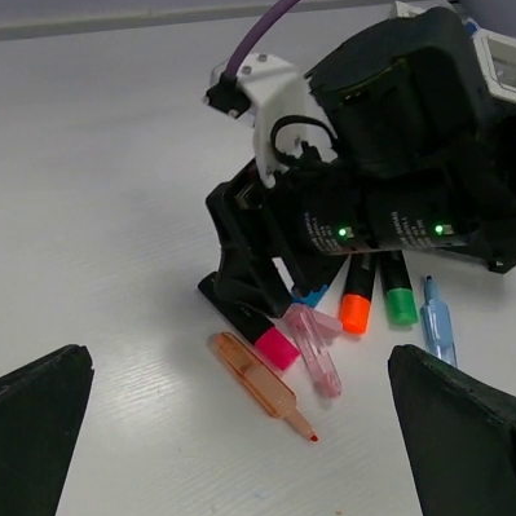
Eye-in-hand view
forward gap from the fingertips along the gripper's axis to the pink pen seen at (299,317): 18.6 cm
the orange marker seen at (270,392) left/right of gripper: right
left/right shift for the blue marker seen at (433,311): 18.0 cm right
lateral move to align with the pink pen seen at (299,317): 4.2 cm right
